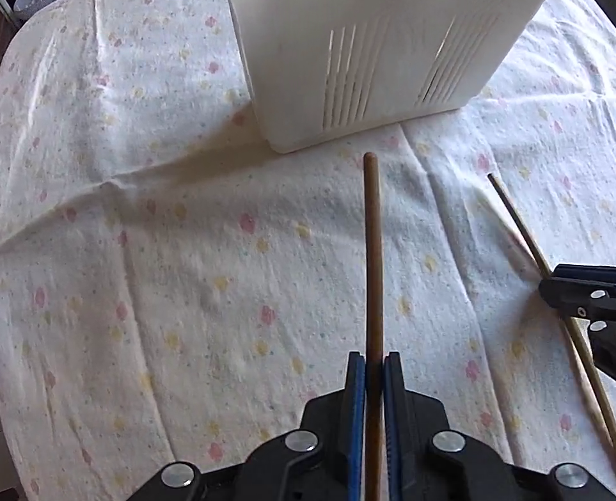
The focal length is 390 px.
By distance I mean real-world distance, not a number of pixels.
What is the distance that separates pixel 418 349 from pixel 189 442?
0.134 meters

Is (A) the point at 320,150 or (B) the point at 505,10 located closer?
(B) the point at 505,10

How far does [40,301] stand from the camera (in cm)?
20.6

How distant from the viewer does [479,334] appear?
0.198 m

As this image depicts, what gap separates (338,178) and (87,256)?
0.157m

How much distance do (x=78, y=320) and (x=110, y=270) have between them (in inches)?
1.43

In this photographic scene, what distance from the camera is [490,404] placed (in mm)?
189

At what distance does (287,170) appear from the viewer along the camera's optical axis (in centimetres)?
22.0

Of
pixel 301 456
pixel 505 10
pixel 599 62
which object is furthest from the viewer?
pixel 599 62

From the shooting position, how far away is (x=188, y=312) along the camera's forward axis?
0.670 ft

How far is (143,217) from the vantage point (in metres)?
0.216

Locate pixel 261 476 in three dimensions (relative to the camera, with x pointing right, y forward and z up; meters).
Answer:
(-0.010, 0.063, -0.041)

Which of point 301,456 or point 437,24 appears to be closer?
point 301,456

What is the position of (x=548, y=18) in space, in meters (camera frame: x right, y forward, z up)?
(0.205, 0.261, 0.216)

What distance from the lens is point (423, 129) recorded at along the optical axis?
0.747 ft

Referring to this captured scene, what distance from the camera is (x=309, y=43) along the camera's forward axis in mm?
136

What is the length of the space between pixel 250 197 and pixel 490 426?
18.5 cm

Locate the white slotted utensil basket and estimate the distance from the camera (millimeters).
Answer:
(375, 9), 124 millimeters
